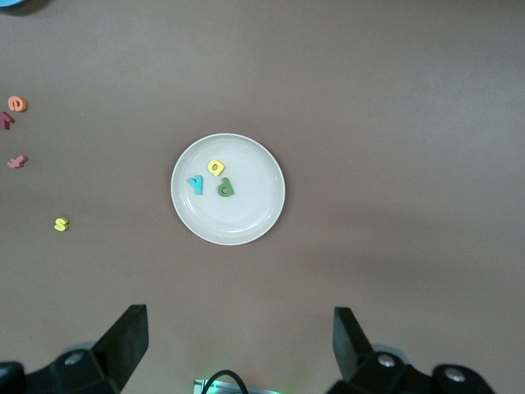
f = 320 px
<question>How far ahead, along the approach direction, is the plate at (223, 215) from the gripper fingers?</question>
<answer>roughly 420mm</answer>
<question>What lateral correction lines the TCP up with the plate at (223, 215)?</question>
<answer>left 60mm</answer>
